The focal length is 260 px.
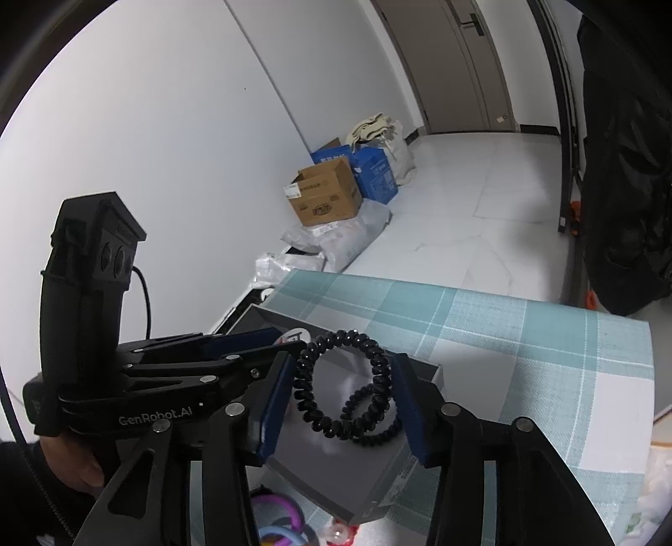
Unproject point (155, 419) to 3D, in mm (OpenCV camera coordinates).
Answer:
(-69, 47, 68)

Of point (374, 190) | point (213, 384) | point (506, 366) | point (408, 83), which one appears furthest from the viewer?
point (408, 83)

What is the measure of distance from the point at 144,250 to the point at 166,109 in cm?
53.2

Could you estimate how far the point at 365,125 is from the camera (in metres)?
1.140

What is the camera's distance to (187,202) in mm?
787

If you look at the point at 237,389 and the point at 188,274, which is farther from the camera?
the point at 188,274

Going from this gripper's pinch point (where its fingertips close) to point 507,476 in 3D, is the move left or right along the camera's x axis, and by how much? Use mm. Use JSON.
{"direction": "right", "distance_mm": 46}

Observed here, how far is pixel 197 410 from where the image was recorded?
0.263 ft

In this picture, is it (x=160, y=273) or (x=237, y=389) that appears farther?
(x=160, y=273)

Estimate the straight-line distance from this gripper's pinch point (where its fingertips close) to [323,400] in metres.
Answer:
0.090

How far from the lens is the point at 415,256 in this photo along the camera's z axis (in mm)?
931

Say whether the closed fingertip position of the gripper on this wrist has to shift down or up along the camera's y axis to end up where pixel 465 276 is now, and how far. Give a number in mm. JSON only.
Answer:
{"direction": "up", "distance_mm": 87}

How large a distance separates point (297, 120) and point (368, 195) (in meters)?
0.532

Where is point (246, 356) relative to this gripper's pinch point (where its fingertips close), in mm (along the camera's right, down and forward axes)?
(-49, -4, -9)

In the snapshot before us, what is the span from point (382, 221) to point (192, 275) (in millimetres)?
817

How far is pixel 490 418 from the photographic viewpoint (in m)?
0.141

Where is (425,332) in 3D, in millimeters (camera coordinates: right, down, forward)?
(72, 35, 216)

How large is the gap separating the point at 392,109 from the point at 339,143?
32.54 inches

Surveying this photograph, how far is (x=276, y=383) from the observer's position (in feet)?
0.300

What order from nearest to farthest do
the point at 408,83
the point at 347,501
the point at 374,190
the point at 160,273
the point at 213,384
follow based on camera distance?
the point at 213,384
the point at 347,501
the point at 160,273
the point at 374,190
the point at 408,83

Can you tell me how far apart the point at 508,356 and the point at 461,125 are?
2361mm

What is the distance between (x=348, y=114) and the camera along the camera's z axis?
4.318 ft

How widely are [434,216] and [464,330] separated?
984 mm

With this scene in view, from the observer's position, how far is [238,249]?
3.273ft

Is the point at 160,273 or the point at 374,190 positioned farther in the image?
the point at 374,190

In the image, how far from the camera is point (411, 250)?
3.164 ft

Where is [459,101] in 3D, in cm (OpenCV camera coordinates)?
(98.0, -159.8, 157.3)
